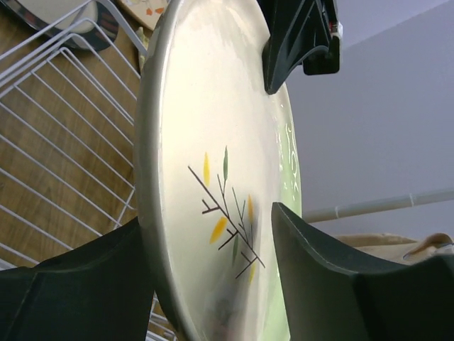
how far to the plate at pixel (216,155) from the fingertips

5 centimeters

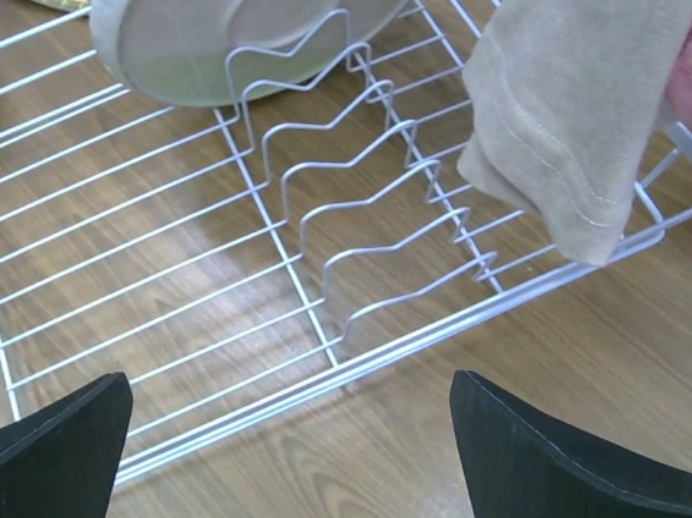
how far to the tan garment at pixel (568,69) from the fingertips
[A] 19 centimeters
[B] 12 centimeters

B

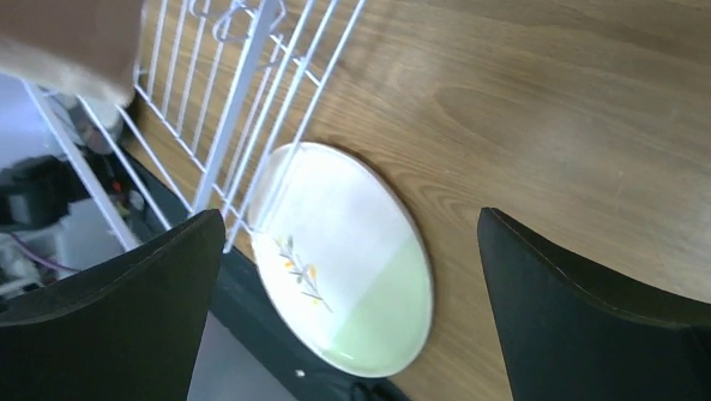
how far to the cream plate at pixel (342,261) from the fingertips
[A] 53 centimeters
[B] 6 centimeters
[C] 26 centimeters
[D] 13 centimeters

C

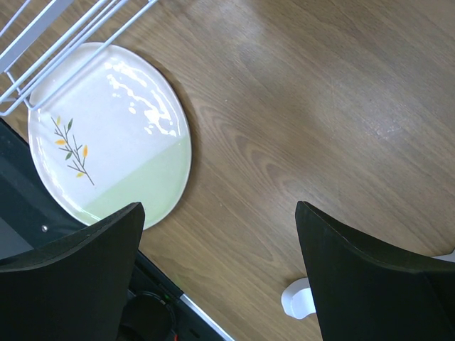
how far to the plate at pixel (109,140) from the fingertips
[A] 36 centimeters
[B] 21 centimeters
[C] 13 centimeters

B

